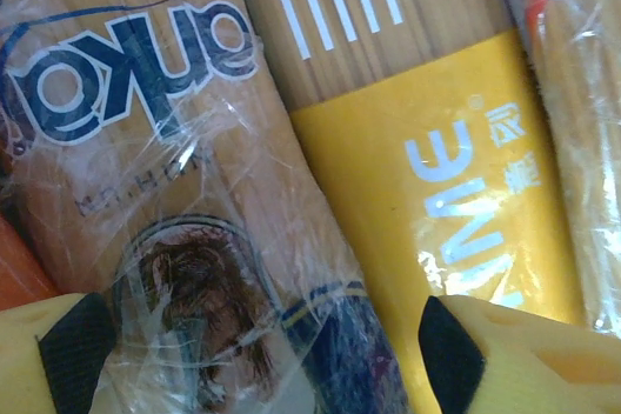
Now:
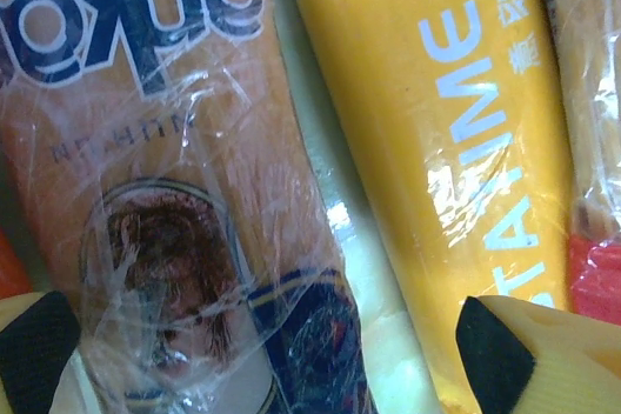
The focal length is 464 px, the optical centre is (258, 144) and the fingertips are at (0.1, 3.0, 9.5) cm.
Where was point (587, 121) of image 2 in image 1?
[591, 250]
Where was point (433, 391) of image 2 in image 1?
out of view
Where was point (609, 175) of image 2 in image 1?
out of view
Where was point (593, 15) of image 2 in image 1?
[589, 143]
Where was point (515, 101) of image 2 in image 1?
[513, 222]
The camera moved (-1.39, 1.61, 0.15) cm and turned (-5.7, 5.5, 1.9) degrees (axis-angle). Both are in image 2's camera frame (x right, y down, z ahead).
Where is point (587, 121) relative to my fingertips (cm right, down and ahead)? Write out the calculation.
Match in image 1: (591, 250)
Lens distortion: small
With the camera's turn undone = (591, 250) rotated by (5.7, -5.5, -1.9) degrees = (525, 188)
Parallax in y = 188 - 121 = 67 px
Pixels from centre = 188 - 144 = 44 px
Depth = (focal length * move down - pixels from centre * move ahead) / parallax = (464 * 1.61 - 44 * 0.15) / 67 = (747.04 - 6.6) / 67 = 740.44 / 67 = 11.1 cm
Right of the camera = (x - centre x) * depth / focal length = (587 - 258) * 11.1 / 464 = 7.9 cm
Down from the camera = (y - centre y) * depth / focal length = (121 - 144) * 11.1 / 464 = -0.6 cm
From the fingertips = (right, down, depth) - fingertips = (7.9, -0.6, 11.1) - (0.1, 3.0, 9.5) = (7.8, -3.6, 1.6) cm
Between the fingers? no
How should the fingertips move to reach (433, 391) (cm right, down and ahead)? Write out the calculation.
Match in image 1: out of view, so can't triangulate
Depth by eye ≈ 15.1 cm
Right of the camera = (x - centre x) * depth / focal length = (433 - 258) * 15.1 / 464 = 5.7 cm
Down from the camera = (y - centre y) * depth / focal length = (391 - 144) * 15.1 / 464 = 8.0 cm
From the fingertips = (right, down, depth) - fingertips = (5.7, 8.0, 15.1) - (0.1, 3.0, 9.5) = (5.6, 5.0, 5.6) cm
Between the fingers? no
